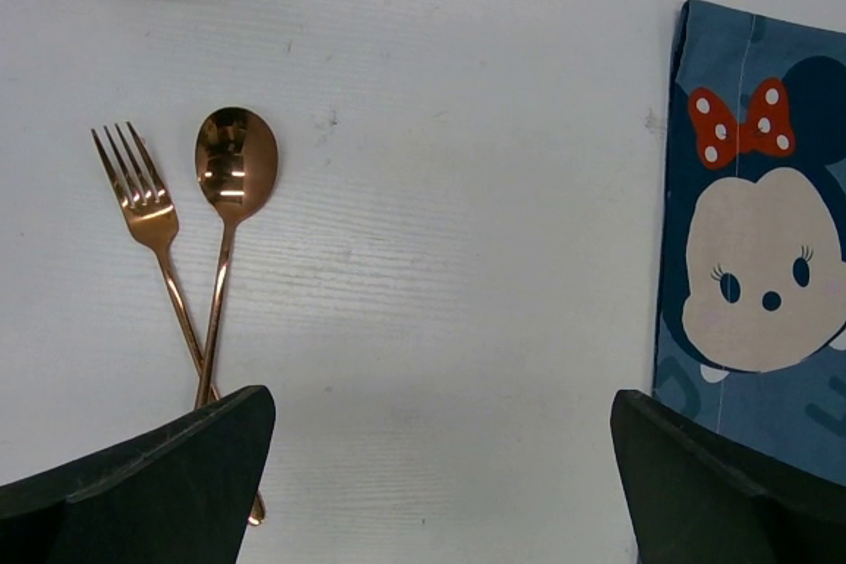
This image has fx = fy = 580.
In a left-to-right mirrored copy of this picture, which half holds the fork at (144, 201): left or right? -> right
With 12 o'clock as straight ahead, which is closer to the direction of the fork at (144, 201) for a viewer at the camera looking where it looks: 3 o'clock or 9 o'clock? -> 9 o'clock
